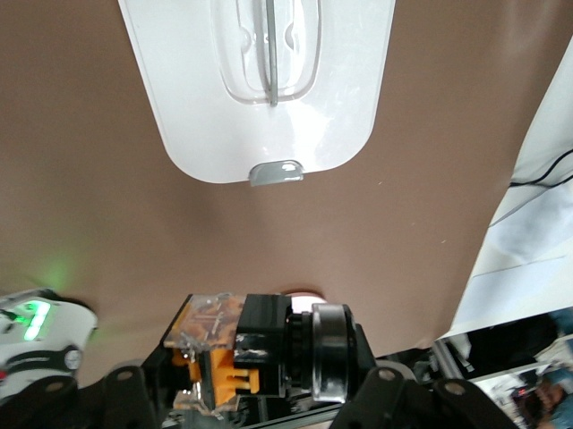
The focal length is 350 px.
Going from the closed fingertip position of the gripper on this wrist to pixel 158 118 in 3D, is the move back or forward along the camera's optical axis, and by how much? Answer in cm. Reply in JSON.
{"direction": "forward", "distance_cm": 18.0}

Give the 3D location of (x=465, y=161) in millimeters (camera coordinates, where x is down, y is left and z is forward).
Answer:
(-111, -342, 672)

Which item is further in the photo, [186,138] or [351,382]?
[186,138]

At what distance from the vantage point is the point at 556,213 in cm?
84.6

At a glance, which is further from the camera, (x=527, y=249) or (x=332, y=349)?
(x=527, y=249)

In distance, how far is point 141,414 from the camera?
8.6cm

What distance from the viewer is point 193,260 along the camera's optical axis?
729mm

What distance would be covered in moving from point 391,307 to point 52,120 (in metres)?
0.94

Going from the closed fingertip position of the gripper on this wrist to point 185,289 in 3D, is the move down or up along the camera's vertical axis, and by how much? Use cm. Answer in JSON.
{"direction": "down", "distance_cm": 10.0}

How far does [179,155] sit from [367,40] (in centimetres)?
22.5

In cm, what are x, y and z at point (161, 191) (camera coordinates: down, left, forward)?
(-4.6, 21.9, 59.4)

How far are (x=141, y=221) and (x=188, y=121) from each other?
0.34m

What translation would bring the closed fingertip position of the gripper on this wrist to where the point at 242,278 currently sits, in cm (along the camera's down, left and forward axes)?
(7.7, 9.8, 63.6)

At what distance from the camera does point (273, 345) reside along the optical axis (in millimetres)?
116

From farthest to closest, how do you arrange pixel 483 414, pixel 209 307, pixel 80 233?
pixel 80 233 → pixel 209 307 → pixel 483 414

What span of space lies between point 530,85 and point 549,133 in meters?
0.15

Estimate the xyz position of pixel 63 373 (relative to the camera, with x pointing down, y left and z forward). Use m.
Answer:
(0.311, 0.454, 0.689)

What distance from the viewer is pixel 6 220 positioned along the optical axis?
57.7 centimetres

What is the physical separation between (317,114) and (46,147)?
0.41m

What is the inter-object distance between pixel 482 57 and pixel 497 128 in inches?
6.16

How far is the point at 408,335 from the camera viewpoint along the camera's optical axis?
1.20 meters

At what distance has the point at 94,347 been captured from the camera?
0.89 metres

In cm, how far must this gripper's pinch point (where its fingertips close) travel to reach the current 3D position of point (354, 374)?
5.4

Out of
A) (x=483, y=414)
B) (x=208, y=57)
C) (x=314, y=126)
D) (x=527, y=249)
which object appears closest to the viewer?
(x=483, y=414)

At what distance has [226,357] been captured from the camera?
4.56 inches

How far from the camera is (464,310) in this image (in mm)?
1163

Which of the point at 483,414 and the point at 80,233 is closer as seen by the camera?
the point at 483,414
